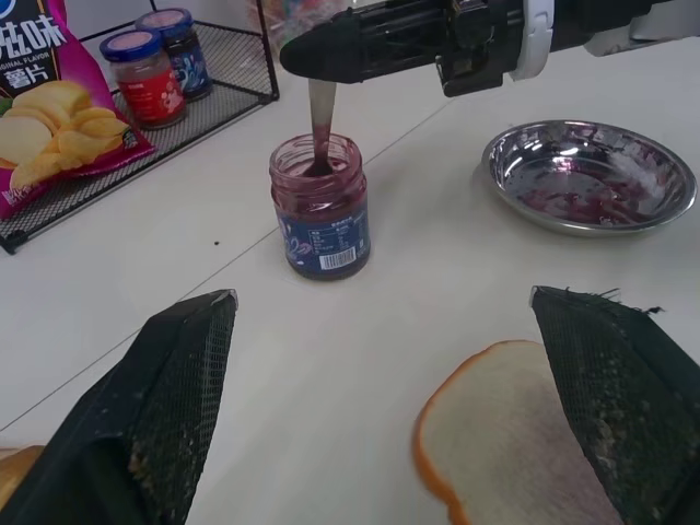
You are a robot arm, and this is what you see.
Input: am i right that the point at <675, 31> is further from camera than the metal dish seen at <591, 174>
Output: no
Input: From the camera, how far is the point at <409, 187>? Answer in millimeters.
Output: around 351 mm
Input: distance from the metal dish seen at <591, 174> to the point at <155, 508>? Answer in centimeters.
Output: around 36.0 cm
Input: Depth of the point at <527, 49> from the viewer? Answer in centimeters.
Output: around 18.6 cm
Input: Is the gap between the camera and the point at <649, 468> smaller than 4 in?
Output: yes
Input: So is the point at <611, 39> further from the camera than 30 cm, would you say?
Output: no
